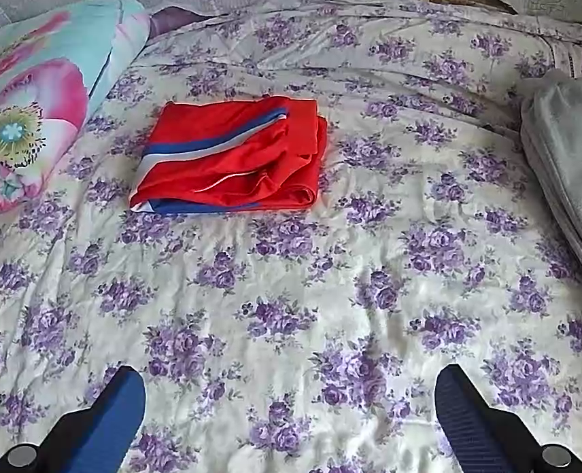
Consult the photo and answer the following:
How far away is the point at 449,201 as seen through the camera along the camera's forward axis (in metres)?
0.456

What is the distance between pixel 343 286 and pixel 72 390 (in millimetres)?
280

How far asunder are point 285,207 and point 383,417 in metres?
0.244

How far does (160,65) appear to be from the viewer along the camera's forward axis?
2.154ft

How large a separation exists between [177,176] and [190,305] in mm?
144

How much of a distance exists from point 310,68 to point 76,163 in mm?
369

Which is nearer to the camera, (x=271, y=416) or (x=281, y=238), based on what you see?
(x=271, y=416)

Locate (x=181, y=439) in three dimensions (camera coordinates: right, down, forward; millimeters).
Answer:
(-91, 167, 310)

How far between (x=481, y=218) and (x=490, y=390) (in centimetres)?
19.9

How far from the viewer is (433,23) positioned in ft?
1.790

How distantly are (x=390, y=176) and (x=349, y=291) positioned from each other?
6.60 inches

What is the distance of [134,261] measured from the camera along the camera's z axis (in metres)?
0.429

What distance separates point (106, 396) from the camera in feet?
0.310

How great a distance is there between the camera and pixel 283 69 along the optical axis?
605 mm

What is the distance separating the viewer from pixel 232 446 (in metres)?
0.304

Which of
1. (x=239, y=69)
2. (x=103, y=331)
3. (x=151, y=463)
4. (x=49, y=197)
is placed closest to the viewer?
(x=151, y=463)

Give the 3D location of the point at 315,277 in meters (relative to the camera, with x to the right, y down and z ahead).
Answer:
(0.023, 0.039, 0.400)

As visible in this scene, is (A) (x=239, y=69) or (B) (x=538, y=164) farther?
(A) (x=239, y=69)

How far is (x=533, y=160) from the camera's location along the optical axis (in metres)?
0.452

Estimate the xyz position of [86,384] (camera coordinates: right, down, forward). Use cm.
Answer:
(-19.3, 13.7, 34.2)

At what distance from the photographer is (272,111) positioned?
1.574 ft

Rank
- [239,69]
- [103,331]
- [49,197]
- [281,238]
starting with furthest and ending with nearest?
1. [239,69]
2. [49,197]
3. [281,238]
4. [103,331]

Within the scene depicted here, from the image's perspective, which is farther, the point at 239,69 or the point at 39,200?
the point at 239,69
